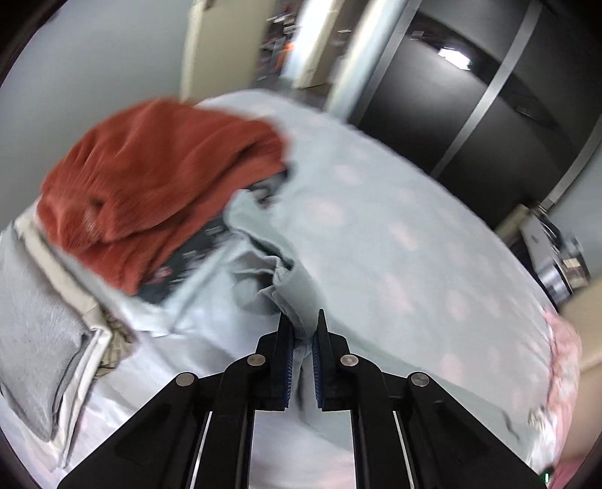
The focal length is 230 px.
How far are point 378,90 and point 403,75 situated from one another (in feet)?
0.69

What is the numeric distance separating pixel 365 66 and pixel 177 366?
5.690 feet

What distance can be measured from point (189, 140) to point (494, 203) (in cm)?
177.3

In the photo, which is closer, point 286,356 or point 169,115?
point 286,356

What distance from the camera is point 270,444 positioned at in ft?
0.61

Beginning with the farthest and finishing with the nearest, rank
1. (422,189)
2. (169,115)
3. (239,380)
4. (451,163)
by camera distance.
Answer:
(451,163) > (422,189) > (169,115) > (239,380)

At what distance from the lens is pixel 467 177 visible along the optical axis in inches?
47.40

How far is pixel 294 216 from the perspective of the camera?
376mm

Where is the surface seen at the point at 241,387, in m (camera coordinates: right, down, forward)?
(-0.018, 0.040, 0.061)

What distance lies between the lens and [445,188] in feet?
4.39

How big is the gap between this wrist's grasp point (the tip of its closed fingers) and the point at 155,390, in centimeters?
19.9

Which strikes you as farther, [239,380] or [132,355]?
[132,355]

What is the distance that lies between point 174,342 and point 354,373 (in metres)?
0.22

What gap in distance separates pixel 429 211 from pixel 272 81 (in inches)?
125.01

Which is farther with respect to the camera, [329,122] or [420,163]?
[420,163]

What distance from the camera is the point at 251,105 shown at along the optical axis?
61.4 centimetres

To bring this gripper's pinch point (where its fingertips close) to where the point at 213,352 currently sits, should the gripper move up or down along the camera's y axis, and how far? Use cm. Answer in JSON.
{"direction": "down", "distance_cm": 6.9}

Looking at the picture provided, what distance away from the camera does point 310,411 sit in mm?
215

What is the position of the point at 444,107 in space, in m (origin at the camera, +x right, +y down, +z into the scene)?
(0.896, -0.930, 1.029)

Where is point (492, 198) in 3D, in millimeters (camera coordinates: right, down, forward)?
(1322, -391, 1167)

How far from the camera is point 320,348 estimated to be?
8.5 centimetres

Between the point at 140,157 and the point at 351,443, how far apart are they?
399mm

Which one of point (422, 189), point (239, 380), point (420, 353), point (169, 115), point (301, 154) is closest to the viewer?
point (239, 380)

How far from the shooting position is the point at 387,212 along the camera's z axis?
468 millimetres

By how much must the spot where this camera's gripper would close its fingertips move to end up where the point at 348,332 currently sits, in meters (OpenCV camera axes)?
(0.060, 0.065, 0.154)

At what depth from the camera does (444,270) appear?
0.43 m

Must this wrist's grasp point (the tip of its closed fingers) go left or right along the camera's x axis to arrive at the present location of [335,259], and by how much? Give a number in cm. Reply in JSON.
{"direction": "right", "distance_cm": 5.1}
